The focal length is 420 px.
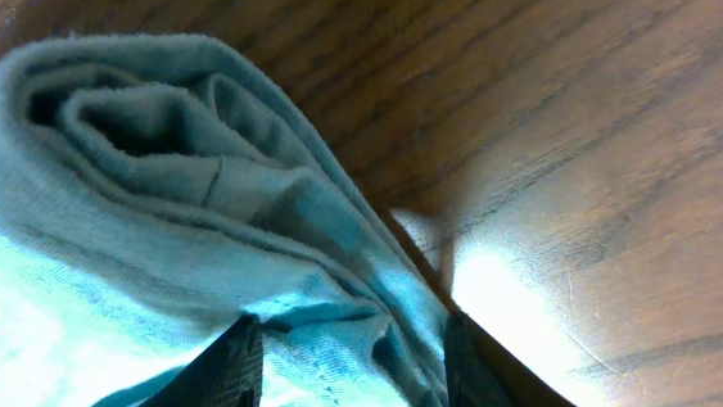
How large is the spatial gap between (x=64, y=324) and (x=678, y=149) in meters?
0.131

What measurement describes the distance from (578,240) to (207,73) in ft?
0.274

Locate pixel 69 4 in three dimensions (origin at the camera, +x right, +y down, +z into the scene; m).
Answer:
(-0.051, -0.035, 0.070)

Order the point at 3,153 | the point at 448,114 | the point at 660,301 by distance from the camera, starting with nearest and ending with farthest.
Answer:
the point at 3,153 → the point at 448,114 → the point at 660,301

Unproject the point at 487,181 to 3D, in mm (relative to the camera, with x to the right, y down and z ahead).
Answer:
(26, -5, 86)

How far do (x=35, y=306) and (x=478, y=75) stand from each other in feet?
0.326

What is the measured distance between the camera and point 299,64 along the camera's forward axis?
75mm

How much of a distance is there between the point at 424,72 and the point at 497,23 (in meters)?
0.015

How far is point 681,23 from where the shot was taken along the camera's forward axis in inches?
2.82

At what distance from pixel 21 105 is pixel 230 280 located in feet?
0.142

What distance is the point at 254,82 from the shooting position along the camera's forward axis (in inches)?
2.88

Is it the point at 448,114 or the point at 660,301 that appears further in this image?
the point at 660,301

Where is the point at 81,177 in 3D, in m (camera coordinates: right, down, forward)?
(-0.044, -0.004, 0.064)

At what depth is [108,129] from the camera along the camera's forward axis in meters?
0.066

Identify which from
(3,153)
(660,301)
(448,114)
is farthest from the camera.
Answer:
(660,301)

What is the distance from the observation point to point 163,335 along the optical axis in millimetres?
88

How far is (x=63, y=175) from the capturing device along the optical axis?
0.062m

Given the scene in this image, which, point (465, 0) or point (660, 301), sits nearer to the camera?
point (465, 0)

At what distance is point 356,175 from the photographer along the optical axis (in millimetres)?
86

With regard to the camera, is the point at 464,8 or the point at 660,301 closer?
the point at 464,8

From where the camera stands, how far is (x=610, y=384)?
0.378ft

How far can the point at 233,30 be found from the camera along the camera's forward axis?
2.84 inches
